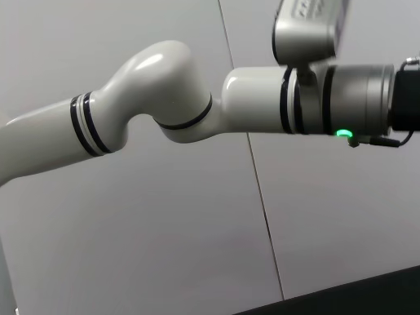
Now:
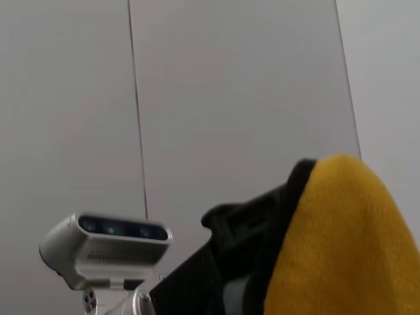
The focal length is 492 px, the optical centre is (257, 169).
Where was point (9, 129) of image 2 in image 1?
[120, 47]
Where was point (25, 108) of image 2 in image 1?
[129, 26]
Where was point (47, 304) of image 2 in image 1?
[176, 188]
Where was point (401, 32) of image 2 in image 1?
out of view
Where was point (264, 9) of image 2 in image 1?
out of view
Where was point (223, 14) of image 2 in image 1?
out of view
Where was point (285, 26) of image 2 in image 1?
out of view
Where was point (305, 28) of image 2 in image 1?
out of view
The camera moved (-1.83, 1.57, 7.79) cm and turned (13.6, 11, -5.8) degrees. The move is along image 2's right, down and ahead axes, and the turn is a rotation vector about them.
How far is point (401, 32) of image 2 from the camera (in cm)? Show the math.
Match in image 1: out of view, so can't triangulate
Depth by eye ~ 76.8 cm
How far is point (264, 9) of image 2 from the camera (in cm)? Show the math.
Match in image 1: out of view, so can't triangulate
Depth by eye ~ 83.4 cm
